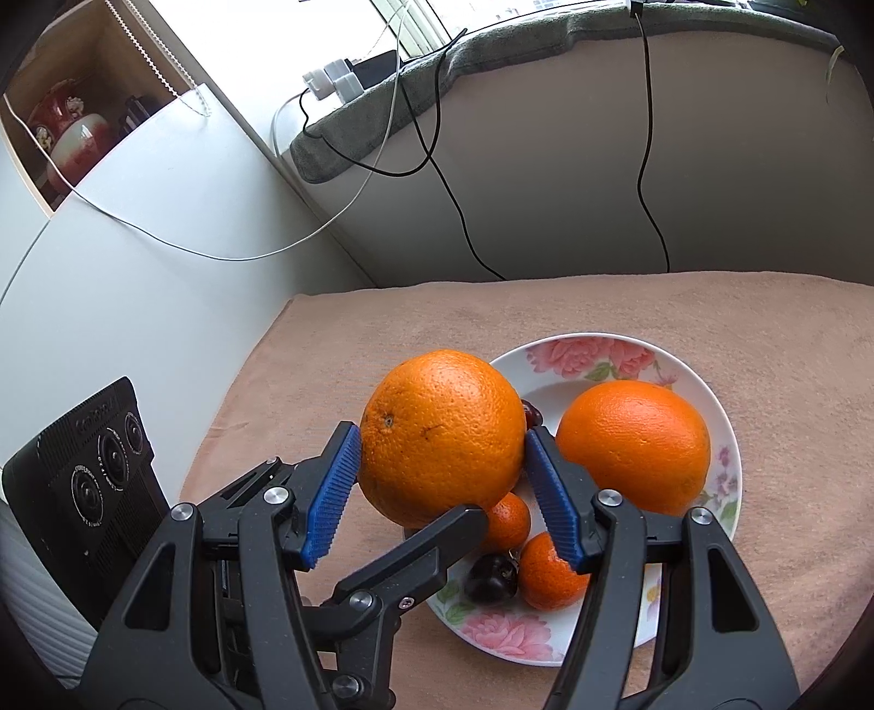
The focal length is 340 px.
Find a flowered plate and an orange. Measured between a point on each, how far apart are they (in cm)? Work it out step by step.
Flowered plate: at (550, 371), depth ≈ 19.1 cm
Orange: at (444, 420), depth ≈ 10.3 cm
Offset across the image ≈ 6.5 cm
Depth offset = 19.1 − 10.3 = 8.8 cm
Distance = √(offset across the image² + depth offset²) = √(6.5² + 8.8²) = 10.9 cm
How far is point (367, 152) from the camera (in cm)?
37.5
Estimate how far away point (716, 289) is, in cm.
17.6
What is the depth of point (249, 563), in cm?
4.9
